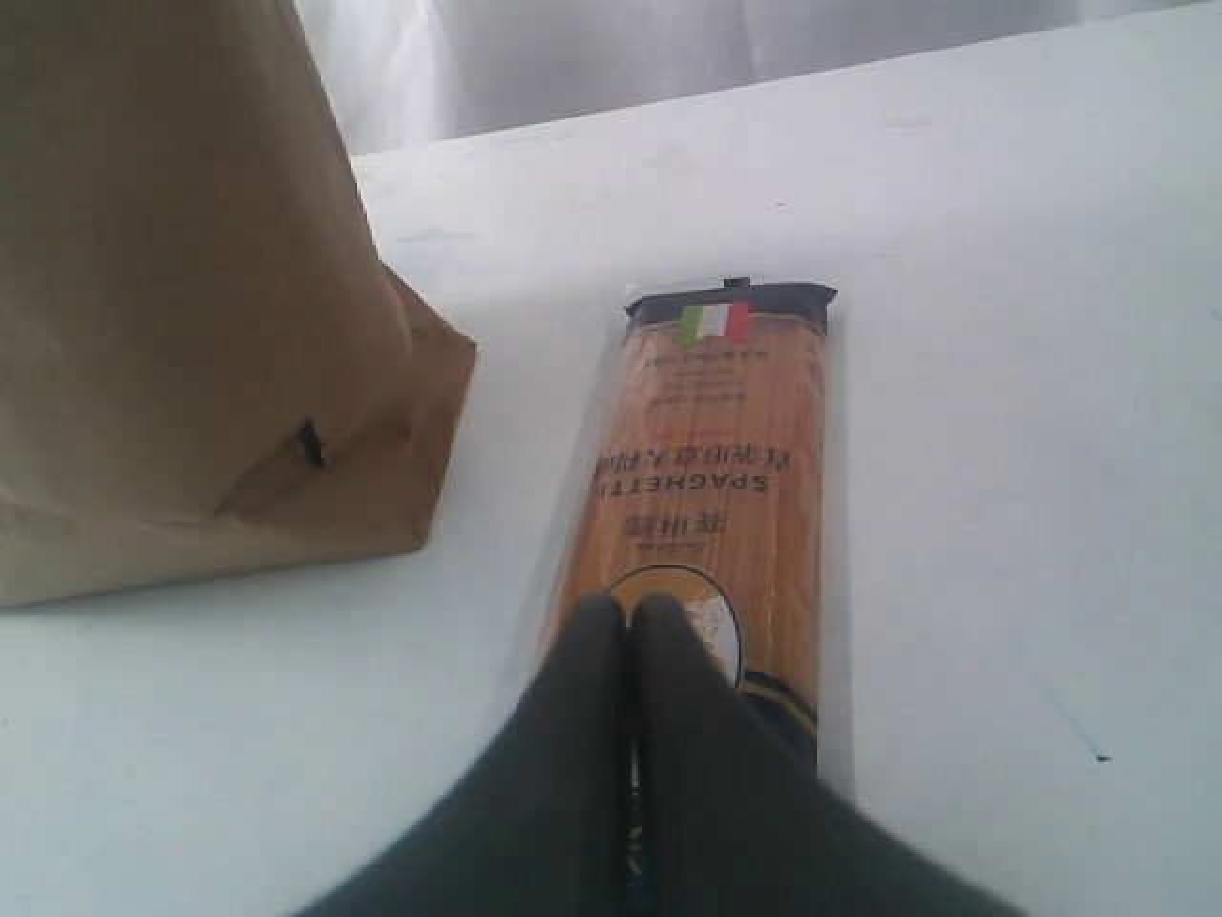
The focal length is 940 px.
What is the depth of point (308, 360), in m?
0.354
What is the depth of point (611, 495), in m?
0.372
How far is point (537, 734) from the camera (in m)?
0.081
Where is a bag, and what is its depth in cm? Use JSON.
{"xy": [231, 396], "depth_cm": 33.2}
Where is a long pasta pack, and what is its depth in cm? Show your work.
Position in the image: (701, 497)
Endpoints: (582, 516), (820, 525)
Apparent span = √((820 - 582)² + (525 - 516)²) = 238 px
True span ≈ 9.2 cm
Distance from the camera = focal length · true span / apparent span = 940 · 9.2 / 238 = 36.3 cm
